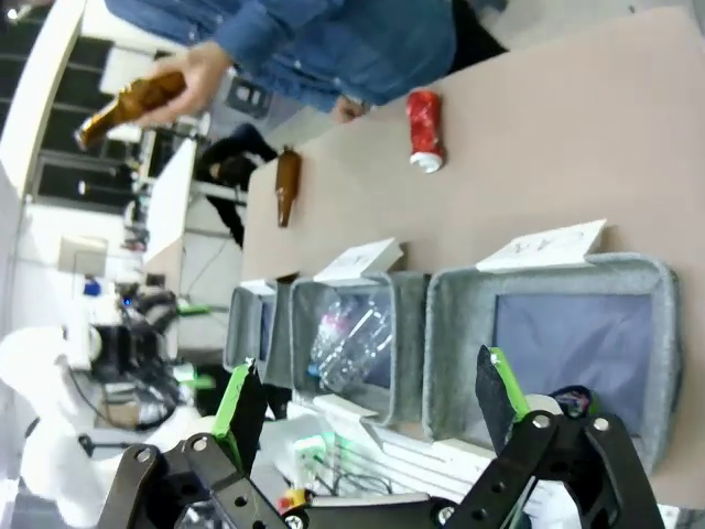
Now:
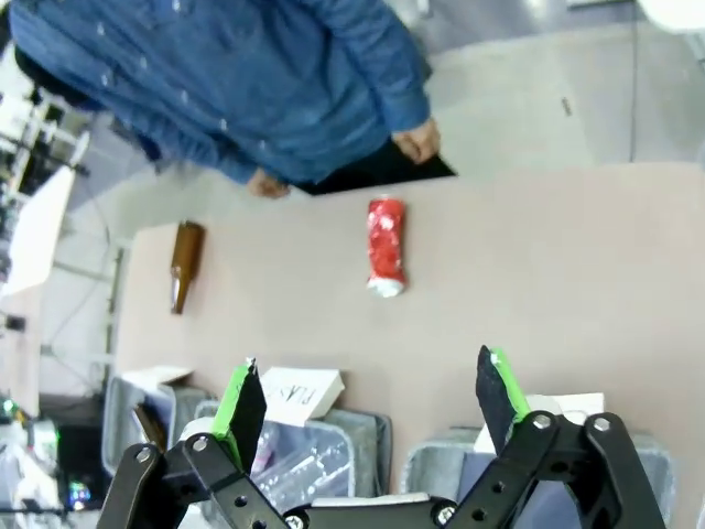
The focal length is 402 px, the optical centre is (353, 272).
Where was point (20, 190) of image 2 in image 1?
[149, 174]
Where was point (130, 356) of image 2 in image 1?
[252, 273]
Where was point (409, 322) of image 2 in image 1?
[449, 189]
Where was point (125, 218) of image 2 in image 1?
hidden
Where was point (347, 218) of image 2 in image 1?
[400, 119]
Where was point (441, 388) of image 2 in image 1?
[476, 240]
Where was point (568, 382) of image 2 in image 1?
[582, 220]
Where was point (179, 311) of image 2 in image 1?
[285, 224]
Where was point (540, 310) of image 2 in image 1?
[550, 158]
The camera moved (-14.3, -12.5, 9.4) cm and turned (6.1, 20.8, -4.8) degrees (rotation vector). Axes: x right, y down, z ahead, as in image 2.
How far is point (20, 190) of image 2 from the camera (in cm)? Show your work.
In image 1: (149, 174)
Lens distortion: too large to triangulate
Estimated depth ≈ 298.4 cm
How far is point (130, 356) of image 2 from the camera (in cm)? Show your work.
In image 1: (252, 273)
Lens distortion: too large to triangulate
Estimated depth ≈ 85.5 cm
